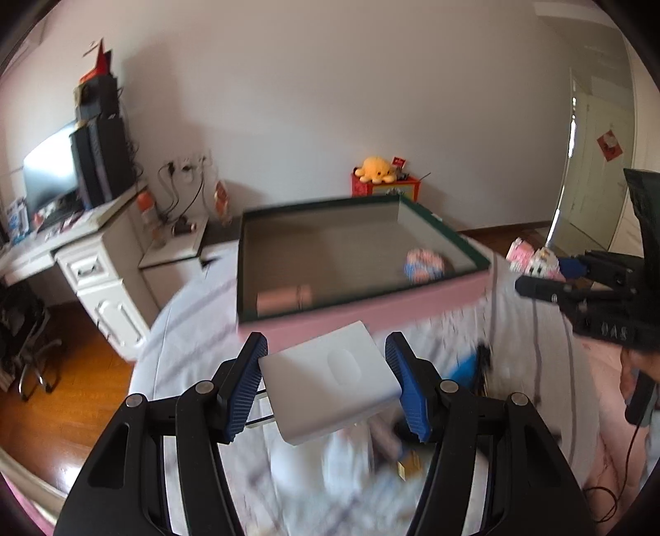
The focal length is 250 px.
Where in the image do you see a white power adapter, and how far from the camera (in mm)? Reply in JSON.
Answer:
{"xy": [330, 381], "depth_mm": 90}

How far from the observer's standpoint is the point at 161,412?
0.061 m

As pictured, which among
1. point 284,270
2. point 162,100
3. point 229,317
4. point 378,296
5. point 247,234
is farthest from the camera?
point 162,100

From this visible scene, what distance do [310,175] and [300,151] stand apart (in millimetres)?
145

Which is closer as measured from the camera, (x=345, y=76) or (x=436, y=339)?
(x=436, y=339)

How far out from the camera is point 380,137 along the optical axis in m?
1.263

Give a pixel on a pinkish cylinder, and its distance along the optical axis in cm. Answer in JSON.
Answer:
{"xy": [285, 297], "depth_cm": 23.2}

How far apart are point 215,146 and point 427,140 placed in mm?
1227

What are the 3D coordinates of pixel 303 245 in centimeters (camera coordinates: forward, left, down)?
(39.2, 3.2, -3.9)

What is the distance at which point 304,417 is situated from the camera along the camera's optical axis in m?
0.081

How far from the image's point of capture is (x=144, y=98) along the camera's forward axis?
0.787 metres

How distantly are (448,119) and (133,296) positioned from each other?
196.5 centimetres

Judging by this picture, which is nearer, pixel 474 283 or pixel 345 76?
pixel 474 283

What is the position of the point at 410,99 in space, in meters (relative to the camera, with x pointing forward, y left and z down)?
(1.163, -0.500, -0.991)

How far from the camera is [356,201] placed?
1.387 ft

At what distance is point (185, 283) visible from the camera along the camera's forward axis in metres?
1.008

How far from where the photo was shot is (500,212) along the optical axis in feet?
6.045

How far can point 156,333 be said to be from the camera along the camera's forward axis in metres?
0.250

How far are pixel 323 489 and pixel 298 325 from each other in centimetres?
13.7
